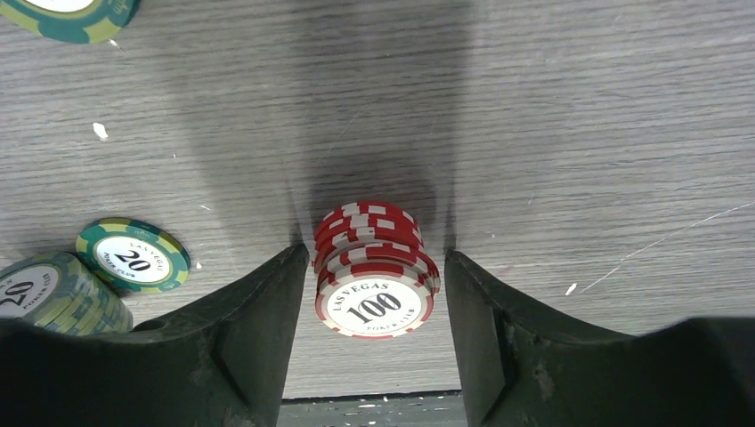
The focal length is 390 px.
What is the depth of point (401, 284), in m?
0.121
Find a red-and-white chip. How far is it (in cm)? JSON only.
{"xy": [373, 304], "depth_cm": 12.8}
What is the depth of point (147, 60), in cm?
10.0
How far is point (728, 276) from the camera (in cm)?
16.6
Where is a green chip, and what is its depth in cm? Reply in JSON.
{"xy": [132, 253], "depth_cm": 14.5}
